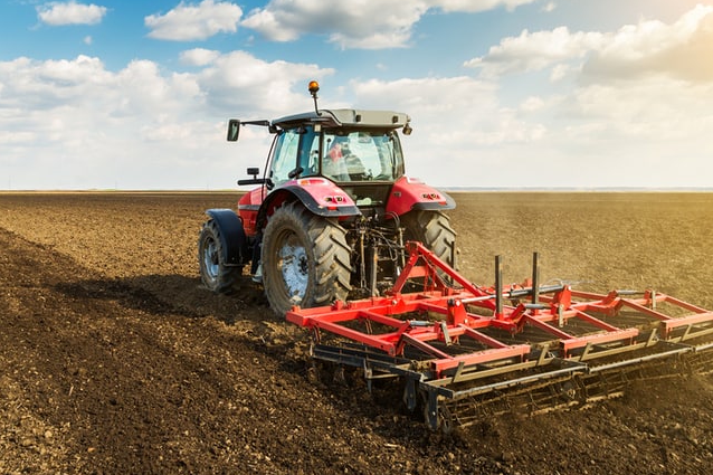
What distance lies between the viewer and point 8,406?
4.27m

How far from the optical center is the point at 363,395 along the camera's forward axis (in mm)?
4525

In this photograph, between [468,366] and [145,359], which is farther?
[145,359]

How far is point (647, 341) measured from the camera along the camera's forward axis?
474 centimetres

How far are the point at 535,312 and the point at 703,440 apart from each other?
1.59 m

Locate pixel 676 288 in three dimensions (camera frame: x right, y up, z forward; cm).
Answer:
(424, -68, 868)

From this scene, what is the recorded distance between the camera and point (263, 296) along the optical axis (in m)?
7.84

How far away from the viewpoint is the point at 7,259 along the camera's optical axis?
11.1 m

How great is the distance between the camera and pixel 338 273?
5.97 m

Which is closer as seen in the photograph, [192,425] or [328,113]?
[192,425]

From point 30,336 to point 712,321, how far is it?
6326 millimetres

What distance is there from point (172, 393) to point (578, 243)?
38.2 feet

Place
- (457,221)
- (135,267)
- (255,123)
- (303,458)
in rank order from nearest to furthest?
1. (303,458)
2. (255,123)
3. (135,267)
4. (457,221)

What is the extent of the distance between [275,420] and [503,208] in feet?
94.5

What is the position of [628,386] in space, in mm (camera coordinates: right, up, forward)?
(1940, -1061, 4673)

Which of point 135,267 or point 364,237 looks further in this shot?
point 135,267

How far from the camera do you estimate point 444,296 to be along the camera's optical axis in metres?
6.01

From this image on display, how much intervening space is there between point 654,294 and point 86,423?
4.80 metres

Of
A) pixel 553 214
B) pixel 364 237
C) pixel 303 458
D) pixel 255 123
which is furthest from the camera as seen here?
pixel 553 214

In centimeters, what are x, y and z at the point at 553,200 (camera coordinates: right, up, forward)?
(1310, 248, 4303)

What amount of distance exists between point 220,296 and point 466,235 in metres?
8.68

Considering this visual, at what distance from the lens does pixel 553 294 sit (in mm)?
6252

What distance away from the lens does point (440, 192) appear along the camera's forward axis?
703cm
